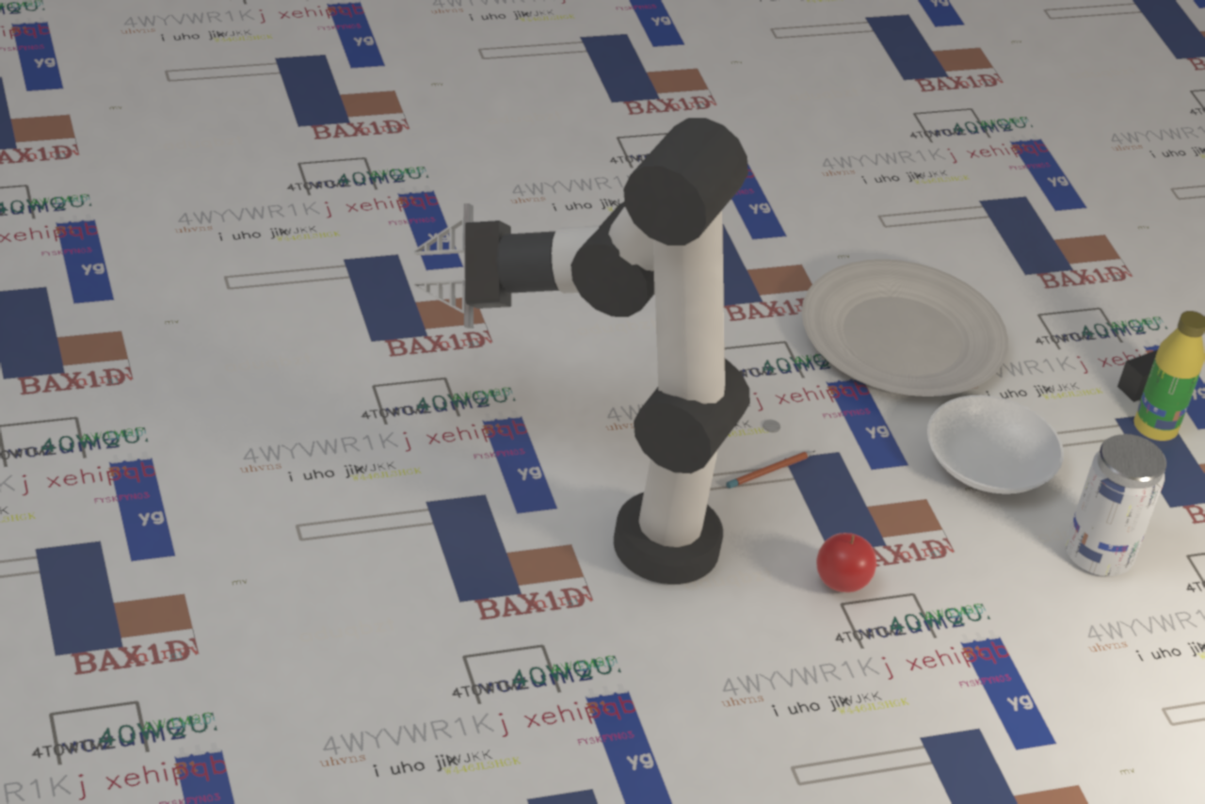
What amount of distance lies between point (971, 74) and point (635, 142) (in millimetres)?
494

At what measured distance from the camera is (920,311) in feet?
9.85

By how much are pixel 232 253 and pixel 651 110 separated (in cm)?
60.0

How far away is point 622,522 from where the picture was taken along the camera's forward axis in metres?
2.64

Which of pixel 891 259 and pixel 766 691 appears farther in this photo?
pixel 891 259

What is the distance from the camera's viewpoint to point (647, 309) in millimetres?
2951

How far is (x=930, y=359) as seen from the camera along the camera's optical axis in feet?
9.64

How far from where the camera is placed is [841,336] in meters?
2.95

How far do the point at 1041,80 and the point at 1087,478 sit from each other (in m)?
0.88

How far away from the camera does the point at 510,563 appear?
8.623 ft

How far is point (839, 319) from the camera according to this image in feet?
9.74

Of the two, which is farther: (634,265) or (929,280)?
(929,280)

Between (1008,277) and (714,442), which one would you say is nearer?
(714,442)

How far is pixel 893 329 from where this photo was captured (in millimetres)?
2972

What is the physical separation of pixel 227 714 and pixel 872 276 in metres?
0.99

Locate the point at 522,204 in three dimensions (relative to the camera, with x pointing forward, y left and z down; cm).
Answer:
(306.7, 9.4, -23.3)

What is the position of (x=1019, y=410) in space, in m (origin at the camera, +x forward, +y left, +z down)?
(2.854, -0.458, 0.010)
